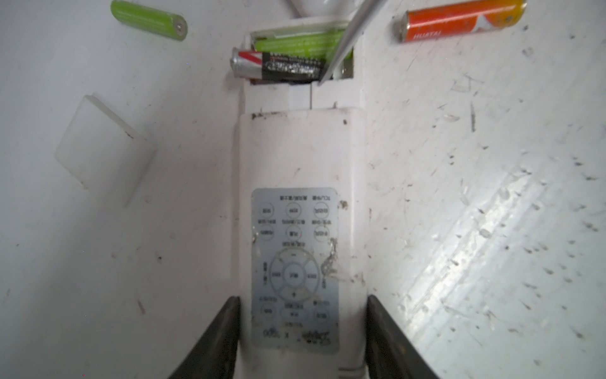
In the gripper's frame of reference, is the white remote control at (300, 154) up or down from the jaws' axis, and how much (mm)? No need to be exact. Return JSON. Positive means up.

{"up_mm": 60}

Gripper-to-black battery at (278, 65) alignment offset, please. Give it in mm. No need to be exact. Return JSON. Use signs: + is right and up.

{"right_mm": -8, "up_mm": 89}

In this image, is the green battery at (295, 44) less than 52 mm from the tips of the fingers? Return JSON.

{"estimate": false}

